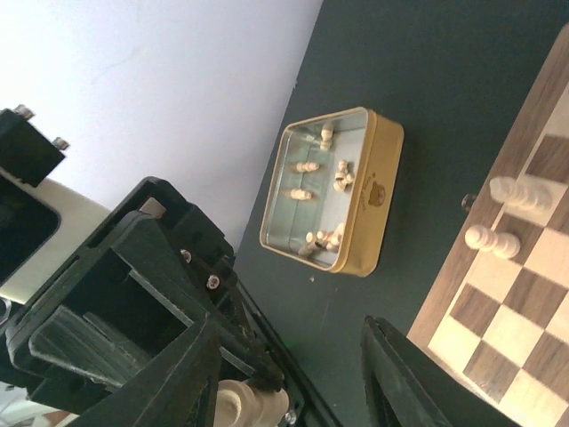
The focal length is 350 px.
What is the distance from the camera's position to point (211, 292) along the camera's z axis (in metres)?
0.162

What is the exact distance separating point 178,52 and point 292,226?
0.379m

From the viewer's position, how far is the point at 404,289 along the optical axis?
0.350m

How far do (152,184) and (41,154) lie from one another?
5.0 cm

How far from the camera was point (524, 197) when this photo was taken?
0.724ft

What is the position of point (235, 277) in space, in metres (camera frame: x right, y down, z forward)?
(-0.024, 0.034, 0.186)

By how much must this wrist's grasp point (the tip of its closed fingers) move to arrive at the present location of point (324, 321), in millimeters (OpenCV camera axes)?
(52, 103, 348)

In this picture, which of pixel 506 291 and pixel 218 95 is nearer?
pixel 506 291

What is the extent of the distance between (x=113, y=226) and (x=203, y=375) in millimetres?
99

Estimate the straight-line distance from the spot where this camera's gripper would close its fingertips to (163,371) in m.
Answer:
0.041

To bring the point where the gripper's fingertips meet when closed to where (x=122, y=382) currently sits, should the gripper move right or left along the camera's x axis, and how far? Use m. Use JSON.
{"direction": "left", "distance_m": 0.053}

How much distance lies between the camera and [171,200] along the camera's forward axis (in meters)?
0.167

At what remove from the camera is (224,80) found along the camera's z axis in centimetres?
66.6

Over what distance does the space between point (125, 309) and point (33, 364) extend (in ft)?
0.116

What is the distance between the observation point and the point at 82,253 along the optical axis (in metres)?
0.143

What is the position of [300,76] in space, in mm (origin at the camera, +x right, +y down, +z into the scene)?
(36, -251, 630)

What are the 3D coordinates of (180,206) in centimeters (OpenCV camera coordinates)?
(-4.9, -0.4, 17.0)

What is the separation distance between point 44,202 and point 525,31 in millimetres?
375

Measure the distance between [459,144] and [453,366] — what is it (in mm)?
198

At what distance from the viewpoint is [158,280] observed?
124mm

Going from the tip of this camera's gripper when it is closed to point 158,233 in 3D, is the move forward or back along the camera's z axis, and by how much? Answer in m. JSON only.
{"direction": "forward", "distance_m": 0.039}

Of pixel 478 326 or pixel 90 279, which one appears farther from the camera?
pixel 478 326

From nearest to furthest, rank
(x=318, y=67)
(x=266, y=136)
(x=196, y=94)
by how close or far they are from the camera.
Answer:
(x=318, y=67), (x=196, y=94), (x=266, y=136)

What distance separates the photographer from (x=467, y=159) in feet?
1.049

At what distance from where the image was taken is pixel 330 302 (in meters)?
0.441

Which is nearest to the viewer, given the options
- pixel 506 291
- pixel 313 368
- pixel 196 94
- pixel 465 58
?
pixel 506 291

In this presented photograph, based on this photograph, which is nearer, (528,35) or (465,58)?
(528,35)
